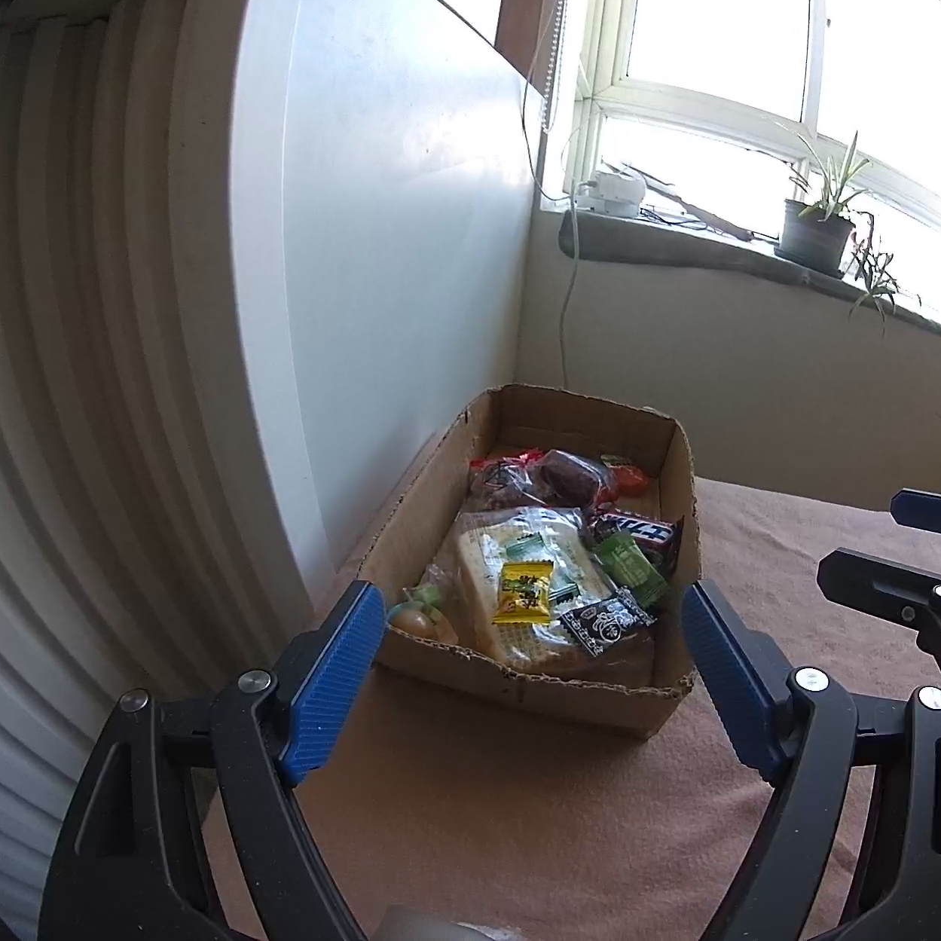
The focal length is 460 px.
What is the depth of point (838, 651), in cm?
25.8
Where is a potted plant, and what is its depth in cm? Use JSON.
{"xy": [814, 233], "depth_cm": 62.6}
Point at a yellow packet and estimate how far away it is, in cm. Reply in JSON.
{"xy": [523, 593], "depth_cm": 22.6}
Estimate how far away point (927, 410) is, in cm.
69.7
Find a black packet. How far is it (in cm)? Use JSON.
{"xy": [606, 621], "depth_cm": 22.1}
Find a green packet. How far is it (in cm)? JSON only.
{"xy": [629, 565], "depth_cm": 26.1}
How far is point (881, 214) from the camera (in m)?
1.076
